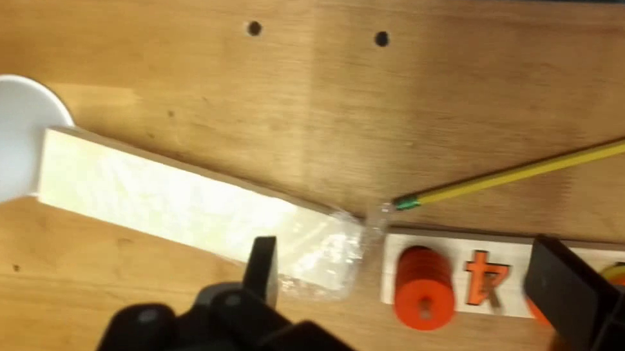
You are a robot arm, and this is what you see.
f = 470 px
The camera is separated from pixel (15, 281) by 15.5 in.
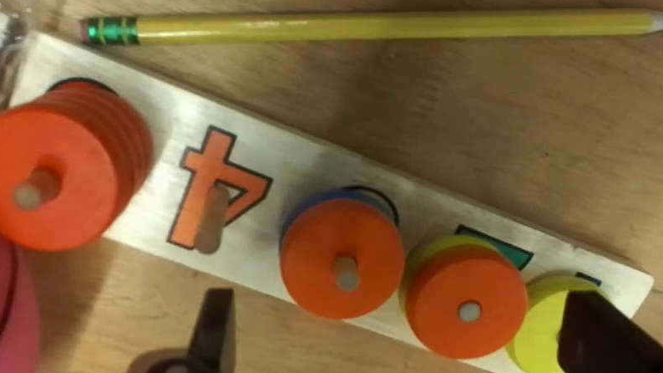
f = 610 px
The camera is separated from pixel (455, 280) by 7.4 in.
